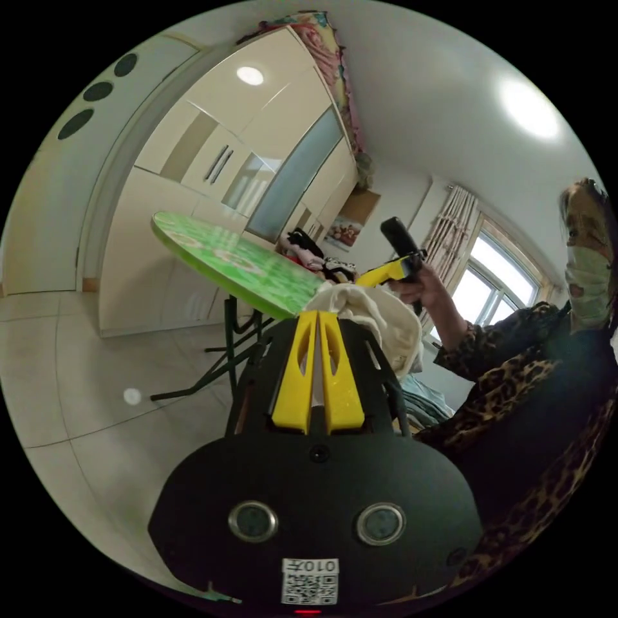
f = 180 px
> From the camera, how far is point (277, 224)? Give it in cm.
162.8 centimeters.
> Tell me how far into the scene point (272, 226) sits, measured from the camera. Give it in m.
Depth: 1.585 meters.
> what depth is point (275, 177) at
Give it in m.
It's roughly 1.228 meters from the lens.
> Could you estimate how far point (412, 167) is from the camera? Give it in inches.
86.0 inches or so.
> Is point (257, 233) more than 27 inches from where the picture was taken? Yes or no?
Yes
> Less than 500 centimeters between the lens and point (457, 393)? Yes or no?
Yes
